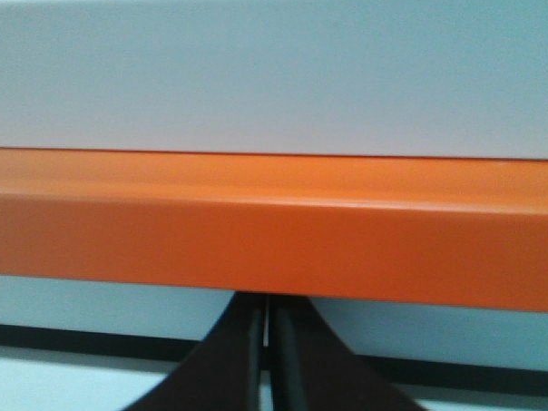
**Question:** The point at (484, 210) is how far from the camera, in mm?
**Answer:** 78 millimeters.

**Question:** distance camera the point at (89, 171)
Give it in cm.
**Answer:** 9.3 centimeters.

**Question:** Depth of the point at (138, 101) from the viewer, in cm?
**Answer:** 9.5 centimeters.

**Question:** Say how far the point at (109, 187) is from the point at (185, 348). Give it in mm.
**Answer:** 84 millimeters.

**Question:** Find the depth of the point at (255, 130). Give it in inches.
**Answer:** 3.7 inches.

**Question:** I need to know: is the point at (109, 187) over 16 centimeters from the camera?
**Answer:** Nope.

